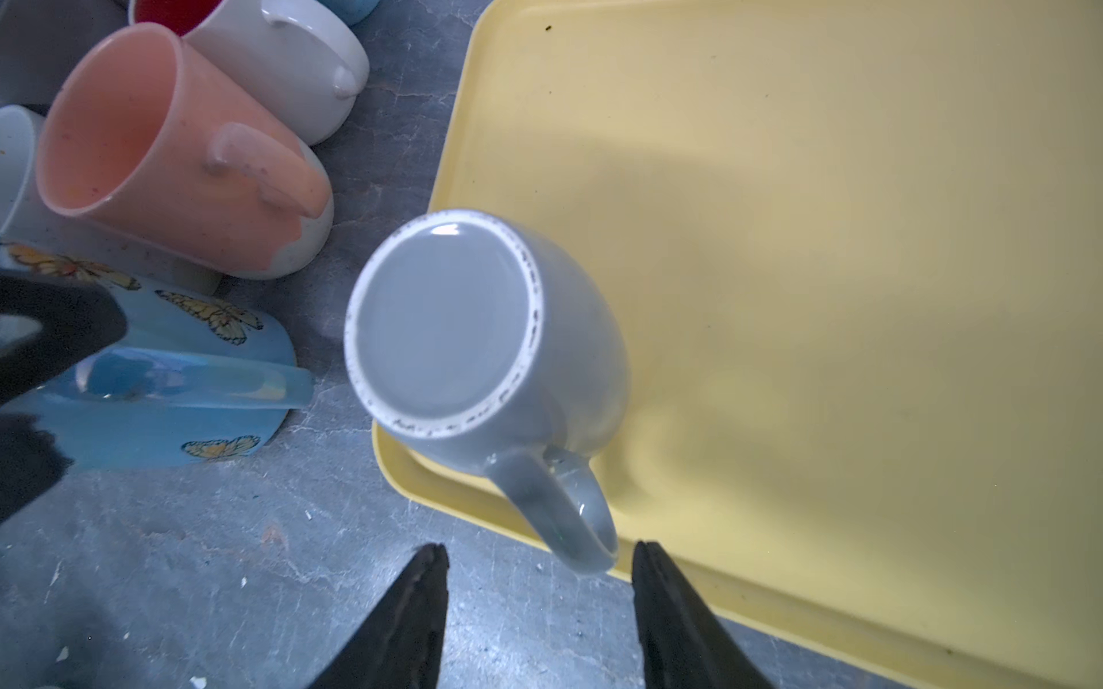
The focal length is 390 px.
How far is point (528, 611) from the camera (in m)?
0.171
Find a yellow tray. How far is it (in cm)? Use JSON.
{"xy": [813, 180], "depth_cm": 16.8}
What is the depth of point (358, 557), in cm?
19.9
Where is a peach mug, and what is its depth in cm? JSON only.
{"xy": [166, 156], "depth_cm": 15.7}
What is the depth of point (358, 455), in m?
0.210
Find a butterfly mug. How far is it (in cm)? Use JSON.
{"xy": [189, 393], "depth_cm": 14.0}
